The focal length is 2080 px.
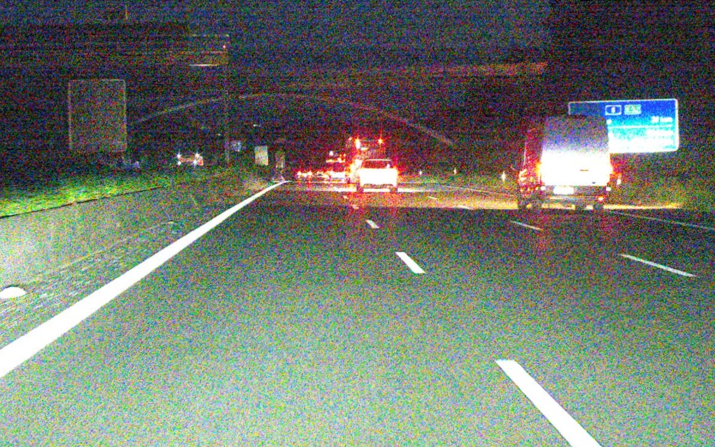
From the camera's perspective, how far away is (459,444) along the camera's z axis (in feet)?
36.3

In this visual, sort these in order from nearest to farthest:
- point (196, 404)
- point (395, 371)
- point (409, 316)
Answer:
point (196, 404) < point (395, 371) < point (409, 316)

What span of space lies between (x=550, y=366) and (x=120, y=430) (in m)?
4.60

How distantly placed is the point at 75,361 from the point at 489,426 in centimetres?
446

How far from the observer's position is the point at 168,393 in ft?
43.5

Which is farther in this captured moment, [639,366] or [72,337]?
[72,337]

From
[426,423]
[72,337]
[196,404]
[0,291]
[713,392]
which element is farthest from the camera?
[0,291]

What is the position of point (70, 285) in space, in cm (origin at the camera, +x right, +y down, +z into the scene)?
(-332, 71, 2410)

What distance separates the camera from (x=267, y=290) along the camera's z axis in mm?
23458

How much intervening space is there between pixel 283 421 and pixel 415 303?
9.46m

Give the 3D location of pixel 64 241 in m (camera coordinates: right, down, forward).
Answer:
(-3.85, 0.23, 27.25)

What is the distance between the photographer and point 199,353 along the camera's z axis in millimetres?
15867

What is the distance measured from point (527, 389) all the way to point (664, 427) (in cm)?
198

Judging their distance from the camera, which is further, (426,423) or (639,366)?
(639,366)

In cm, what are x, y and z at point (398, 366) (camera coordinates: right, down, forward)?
(29, 103, 1510)

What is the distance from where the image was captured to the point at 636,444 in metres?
11.2

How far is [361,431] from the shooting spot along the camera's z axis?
11541 mm

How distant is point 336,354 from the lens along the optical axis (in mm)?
15941

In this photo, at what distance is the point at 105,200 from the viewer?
3302cm

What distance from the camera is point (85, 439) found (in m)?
11.1

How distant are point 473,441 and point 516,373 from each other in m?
3.54

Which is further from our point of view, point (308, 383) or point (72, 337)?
point (72, 337)

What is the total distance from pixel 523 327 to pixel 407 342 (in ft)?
6.46
